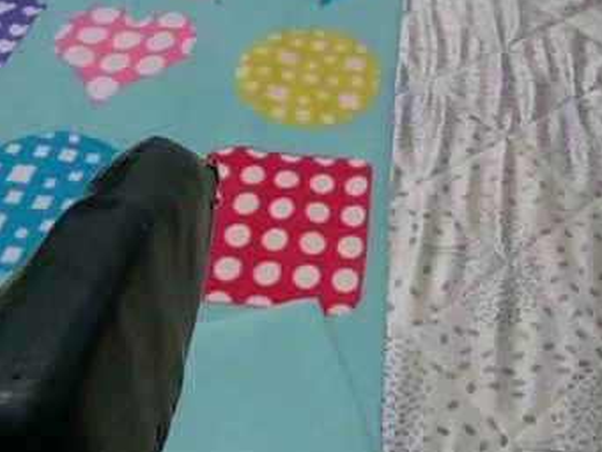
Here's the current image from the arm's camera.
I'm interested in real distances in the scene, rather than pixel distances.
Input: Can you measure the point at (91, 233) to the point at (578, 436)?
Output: 0.434 m
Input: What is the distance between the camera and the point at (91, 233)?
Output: 0.073 m
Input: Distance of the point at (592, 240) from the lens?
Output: 0.537 m
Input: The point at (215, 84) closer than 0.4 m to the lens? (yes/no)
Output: no
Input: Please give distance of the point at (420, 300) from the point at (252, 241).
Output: 0.126 m
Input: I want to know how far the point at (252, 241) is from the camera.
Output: 0.529 m
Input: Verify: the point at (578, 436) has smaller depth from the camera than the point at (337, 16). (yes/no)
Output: yes
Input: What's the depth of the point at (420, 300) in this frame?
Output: 0.503 m
